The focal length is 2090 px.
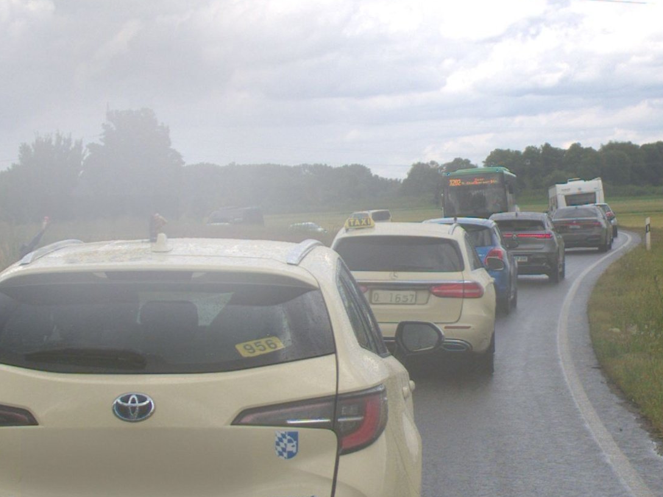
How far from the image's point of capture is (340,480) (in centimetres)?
625

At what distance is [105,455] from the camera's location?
20.4 feet

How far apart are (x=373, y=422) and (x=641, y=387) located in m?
12.1

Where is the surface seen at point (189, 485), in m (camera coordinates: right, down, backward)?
(-0.42, 0.70, -6.19)

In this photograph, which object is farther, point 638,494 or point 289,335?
point 638,494

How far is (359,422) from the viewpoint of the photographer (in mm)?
6258

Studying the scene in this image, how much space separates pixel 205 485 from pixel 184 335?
82 cm

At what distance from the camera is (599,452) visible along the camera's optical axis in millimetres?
13627

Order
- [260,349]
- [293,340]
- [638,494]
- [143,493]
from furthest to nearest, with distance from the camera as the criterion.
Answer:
[638,494] → [260,349] → [293,340] → [143,493]

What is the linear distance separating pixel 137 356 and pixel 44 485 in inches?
35.6

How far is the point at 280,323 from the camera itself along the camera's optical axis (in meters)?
6.95

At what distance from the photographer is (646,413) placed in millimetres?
16363

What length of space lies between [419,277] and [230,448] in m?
12.9

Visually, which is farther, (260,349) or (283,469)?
(260,349)

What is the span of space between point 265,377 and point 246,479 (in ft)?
1.10

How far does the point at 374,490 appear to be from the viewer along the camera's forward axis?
20.6ft

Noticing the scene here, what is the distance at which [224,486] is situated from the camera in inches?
239

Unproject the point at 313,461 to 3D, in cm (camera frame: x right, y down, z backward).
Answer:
(-5, 63, -624)

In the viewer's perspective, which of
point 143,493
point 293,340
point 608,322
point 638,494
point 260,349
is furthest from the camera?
point 608,322

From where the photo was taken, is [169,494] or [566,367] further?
[566,367]

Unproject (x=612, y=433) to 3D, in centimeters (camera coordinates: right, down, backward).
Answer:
(200, 132, -1490)

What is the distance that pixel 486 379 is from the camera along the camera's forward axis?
19.7m

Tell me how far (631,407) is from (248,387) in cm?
1101
